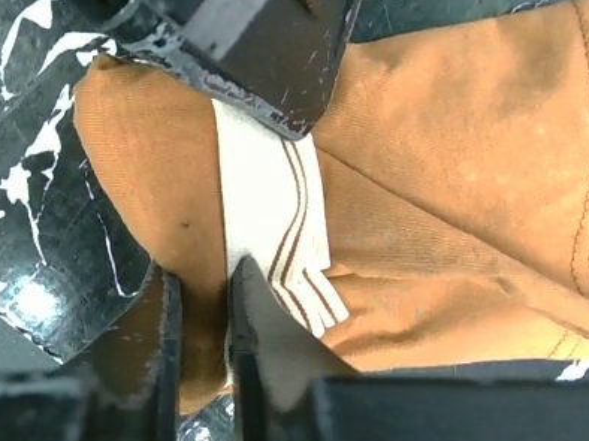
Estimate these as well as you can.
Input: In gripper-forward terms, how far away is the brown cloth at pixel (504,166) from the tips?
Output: 1.9 centimetres forward.
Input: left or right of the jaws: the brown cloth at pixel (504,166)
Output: Should be right.
